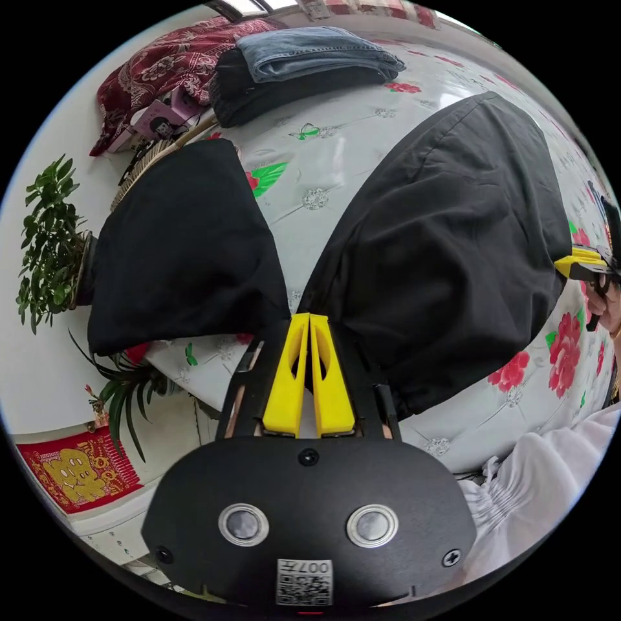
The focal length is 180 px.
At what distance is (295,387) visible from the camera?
73mm

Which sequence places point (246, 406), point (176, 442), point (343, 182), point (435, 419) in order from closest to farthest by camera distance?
point (246, 406) → point (435, 419) → point (343, 182) → point (176, 442)

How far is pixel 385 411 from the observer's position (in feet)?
0.21

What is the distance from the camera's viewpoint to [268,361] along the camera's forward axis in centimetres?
8.3

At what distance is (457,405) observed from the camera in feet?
0.39

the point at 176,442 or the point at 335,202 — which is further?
the point at 176,442

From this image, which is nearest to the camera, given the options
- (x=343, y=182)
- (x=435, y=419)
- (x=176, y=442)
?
(x=435, y=419)

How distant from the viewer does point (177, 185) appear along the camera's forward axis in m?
0.13

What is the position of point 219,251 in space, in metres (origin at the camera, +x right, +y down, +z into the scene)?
(-0.078, -0.054, 0.136)

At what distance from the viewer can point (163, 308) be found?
5.30 inches

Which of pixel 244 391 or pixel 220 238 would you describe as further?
pixel 220 238

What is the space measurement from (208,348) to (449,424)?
10.22 inches

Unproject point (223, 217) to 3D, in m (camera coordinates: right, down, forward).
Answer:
(-0.081, -0.089, 0.140)

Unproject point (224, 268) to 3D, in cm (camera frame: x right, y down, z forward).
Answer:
(-7.2, -3.9, 13.7)

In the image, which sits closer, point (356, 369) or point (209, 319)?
point (356, 369)

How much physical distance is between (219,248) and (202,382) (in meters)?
0.16

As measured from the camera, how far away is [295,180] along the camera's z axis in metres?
0.17

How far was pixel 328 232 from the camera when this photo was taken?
15.7cm

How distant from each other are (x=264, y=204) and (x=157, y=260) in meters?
0.13

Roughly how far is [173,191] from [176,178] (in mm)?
19

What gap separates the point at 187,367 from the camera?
0.20 m

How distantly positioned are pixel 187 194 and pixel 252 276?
0.395 ft

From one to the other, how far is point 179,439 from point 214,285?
158.4 cm
